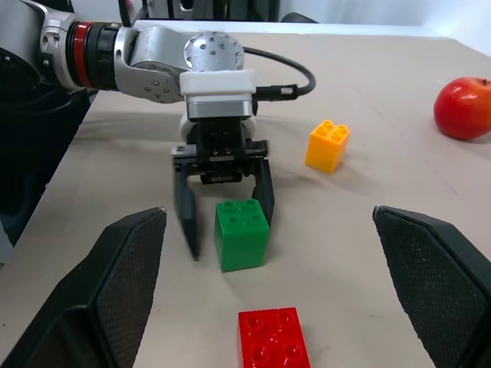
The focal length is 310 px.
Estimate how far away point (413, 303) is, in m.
0.080
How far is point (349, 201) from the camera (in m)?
0.290
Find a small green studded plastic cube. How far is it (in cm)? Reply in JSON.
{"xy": [242, 233], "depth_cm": 20.6}
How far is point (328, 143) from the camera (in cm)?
30.2
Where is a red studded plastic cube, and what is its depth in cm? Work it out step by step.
Pixel: (272, 347)
Opposite edges: (240, 342), (303, 337)
Span in pixels = √((303 - 240)² + (342 - 337)²) = 63 px
Real span ≈ 3.4 cm
Depth = focal length × real span / span in pixels = 310 × 3.4 / 63 = 16.7 cm
